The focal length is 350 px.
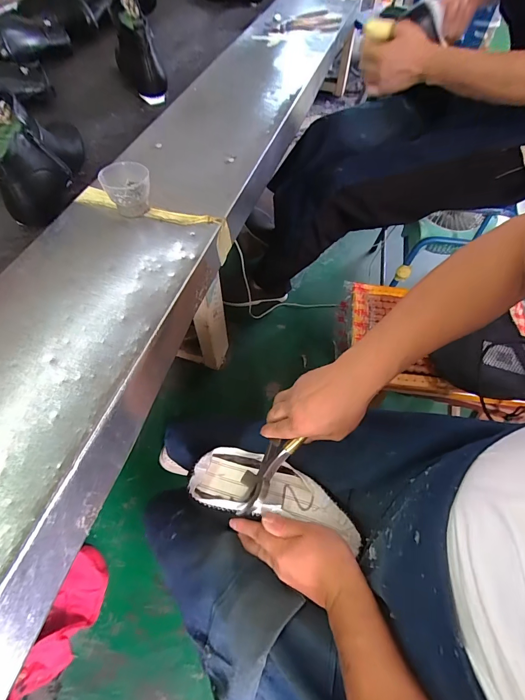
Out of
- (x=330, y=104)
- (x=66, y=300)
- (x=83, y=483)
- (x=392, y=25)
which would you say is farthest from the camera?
(x=330, y=104)

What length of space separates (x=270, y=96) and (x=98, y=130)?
13.43 inches

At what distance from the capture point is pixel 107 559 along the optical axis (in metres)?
0.833

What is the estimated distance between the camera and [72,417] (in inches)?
13.37

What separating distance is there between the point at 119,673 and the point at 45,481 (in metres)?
0.715

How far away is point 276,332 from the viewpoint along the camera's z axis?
1168mm

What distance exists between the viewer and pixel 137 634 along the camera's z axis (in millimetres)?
770

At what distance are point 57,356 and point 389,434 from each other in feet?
1.314

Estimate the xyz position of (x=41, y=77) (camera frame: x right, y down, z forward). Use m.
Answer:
(-0.451, -0.556, 0.709)

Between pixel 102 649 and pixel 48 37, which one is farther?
pixel 48 37

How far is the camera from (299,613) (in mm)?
375

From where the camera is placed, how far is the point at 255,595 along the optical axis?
0.395m

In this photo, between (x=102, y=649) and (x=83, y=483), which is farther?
(x=102, y=649)

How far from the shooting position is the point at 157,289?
422 millimetres

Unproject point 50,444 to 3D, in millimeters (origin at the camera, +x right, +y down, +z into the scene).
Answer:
(-199, 89, 326)

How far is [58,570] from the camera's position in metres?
0.298

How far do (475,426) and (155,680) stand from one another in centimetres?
83.2

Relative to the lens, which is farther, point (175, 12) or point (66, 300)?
point (175, 12)

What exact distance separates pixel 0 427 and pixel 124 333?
0.145 meters

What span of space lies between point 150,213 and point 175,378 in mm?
647

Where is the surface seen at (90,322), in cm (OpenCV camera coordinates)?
(-19.6, -3.1, 39.7)

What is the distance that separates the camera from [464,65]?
0.596 metres

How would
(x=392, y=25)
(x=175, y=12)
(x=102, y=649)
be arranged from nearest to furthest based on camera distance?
1. (x=392, y=25)
2. (x=102, y=649)
3. (x=175, y=12)
